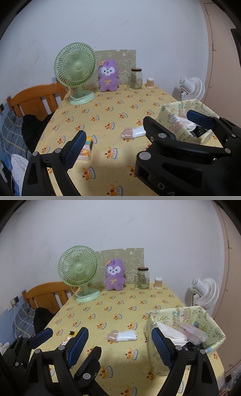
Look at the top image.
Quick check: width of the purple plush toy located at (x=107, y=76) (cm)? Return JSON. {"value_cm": 12.8}
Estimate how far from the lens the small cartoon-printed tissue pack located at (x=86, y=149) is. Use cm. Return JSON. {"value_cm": 22.0}
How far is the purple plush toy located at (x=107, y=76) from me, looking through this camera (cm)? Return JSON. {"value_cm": 58.1}
